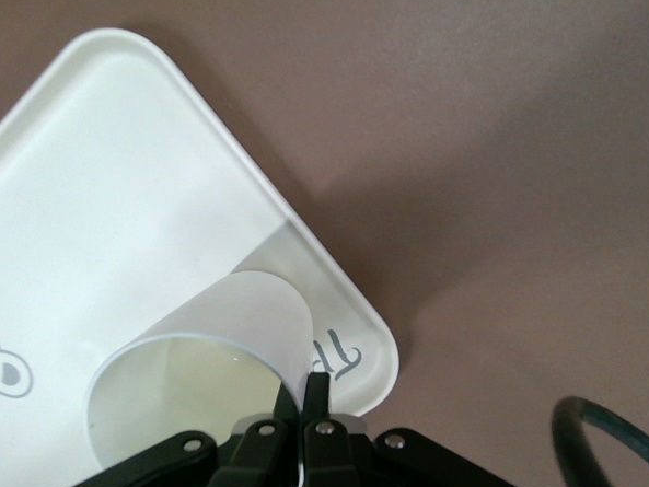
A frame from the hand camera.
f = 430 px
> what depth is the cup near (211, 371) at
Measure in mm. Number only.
207
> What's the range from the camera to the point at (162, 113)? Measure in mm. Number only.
199
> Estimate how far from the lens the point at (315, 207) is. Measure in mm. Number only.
206
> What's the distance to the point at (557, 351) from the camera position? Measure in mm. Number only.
208
